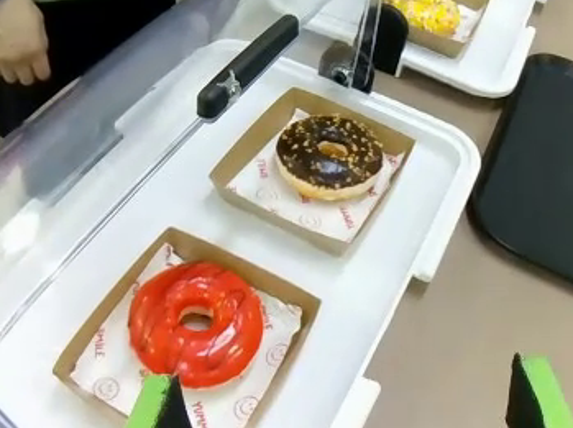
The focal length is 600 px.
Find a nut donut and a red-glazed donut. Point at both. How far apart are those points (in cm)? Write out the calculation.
Nut donut: at (329, 154), depth ~ 51.5 cm
Red-glazed donut: at (206, 359), depth ~ 37.1 cm
Gap across the image ~ 16.6 cm
Depth gap = 51.5 - 37.1 = 14.4 cm
Distance = sqrt(gap across the image**2 + depth gap**2) = sqrt(16.6**2 + 14.4**2) = 22.0 cm
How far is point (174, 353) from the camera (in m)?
0.370
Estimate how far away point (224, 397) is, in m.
0.385
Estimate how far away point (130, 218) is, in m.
0.481
